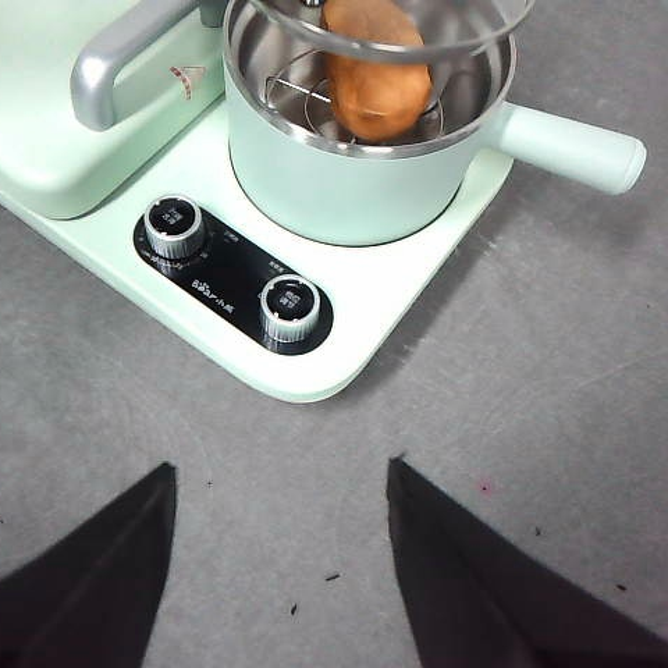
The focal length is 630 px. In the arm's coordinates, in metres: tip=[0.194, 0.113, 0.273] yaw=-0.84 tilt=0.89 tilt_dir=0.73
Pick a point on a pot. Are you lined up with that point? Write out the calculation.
Pot: at (361, 181)
Going straight down, the gripper lands at: (277, 616)
Offset right in the image ≈ 0.039 m
Offset up in the image ≈ 0.191 m
Image right, in the arm's axes = (cos(yaw), sin(yaw)) = (cos(-0.84), sin(-0.84)) = (0.667, -0.745)
Image up, in the arm's axes = (-sin(yaw), cos(yaw)) = (0.745, 0.667)
Move = offset right * image right + offset up * image up = 0.039 * (0.667, -0.745) + 0.191 * (0.745, 0.667) = (0.168, 0.098) m
Goal = tip + move = (0.194, 0.113) + (0.168, 0.098) = (0.362, 0.211) m
Distance to move = sqrt(0.168^2 + 0.098^2) = 0.194 m
Lined up (within 0.02 m)? 0.194 >= 0.02, so no
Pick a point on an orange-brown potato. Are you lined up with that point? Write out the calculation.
Orange-brown potato: at (377, 75)
Going straight down, the gripper lands at: (277, 616)
Offset right in the image ≈ 0.049 m
Offset up in the image ≈ 0.250 m
Image right, in the arm's axes = (cos(yaw), sin(yaw)) = (cos(-0.84), sin(-0.84)) = (0.667, -0.745)
Image up, in the arm's axes = (-sin(yaw), cos(yaw)) = (0.745, 0.667)
Move = offset right * image right + offset up * image up = 0.049 * (0.667, -0.745) + 0.250 * (0.745, 0.667) = (0.219, 0.130) m
Goal = tip + move = (0.194, 0.113) + (0.219, 0.130) = (0.413, 0.243) m
Distance to move = sqrt(0.219^2 + 0.130^2) = 0.255 m
Lined up (within 0.02 m)? 0.255 >= 0.02, so no
